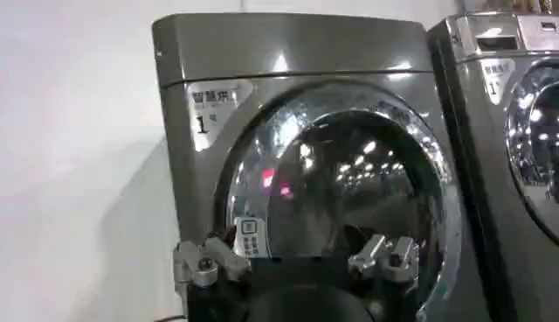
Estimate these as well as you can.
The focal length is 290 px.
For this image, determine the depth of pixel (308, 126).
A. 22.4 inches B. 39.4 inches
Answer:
A. 22.4 inches
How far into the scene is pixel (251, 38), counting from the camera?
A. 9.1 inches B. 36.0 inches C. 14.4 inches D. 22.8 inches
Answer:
D. 22.8 inches
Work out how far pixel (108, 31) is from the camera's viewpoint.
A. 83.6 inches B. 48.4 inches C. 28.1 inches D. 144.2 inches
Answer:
B. 48.4 inches
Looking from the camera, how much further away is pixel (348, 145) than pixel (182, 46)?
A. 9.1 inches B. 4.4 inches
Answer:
B. 4.4 inches
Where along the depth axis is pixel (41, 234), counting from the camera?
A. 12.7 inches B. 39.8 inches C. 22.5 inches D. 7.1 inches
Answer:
B. 39.8 inches
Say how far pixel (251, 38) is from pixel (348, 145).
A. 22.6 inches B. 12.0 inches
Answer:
B. 12.0 inches
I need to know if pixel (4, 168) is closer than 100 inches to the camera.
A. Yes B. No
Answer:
A. Yes
